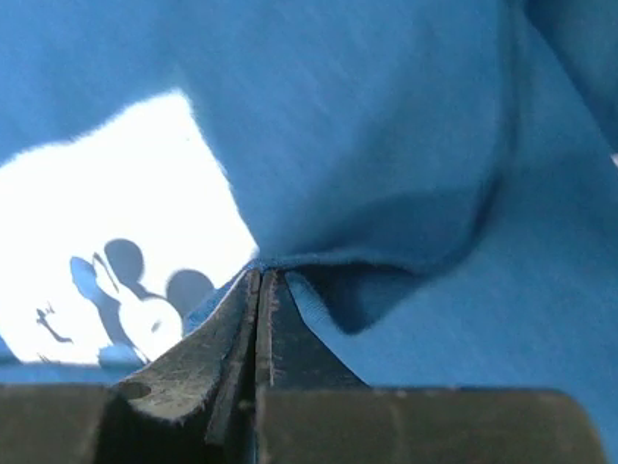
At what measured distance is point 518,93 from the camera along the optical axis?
0.496 ft

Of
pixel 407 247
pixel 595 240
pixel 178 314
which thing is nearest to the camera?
pixel 595 240

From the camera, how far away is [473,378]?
18.2cm

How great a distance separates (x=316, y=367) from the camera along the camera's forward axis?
8.6cm

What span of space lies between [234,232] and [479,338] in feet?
0.299

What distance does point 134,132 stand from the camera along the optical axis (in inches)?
8.40

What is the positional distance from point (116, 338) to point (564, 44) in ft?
0.707

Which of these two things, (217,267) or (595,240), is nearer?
(595,240)

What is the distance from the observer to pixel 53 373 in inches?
11.59

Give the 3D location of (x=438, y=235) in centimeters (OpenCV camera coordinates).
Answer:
(3.8, 0.1, 17.4)

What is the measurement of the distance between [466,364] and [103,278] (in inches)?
6.18

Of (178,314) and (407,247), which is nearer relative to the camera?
(407,247)

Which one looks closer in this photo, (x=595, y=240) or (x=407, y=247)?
(x=595, y=240)

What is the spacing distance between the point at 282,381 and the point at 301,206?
117 millimetres

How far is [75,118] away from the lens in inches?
8.78

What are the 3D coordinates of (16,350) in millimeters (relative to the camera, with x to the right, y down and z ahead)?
(-157, 64, 304)

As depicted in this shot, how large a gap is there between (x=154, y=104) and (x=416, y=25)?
0.098 m

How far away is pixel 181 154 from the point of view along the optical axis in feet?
0.681

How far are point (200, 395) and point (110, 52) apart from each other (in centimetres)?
16.6

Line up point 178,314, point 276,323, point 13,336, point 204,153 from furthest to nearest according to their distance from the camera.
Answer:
point 13,336, point 178,314, point 204,153, point 276,323

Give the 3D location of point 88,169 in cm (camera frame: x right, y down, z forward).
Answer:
(-9.0, -2.6, 23.2)

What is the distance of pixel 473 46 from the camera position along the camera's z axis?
152mm

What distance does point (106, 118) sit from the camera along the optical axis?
0.709 feet
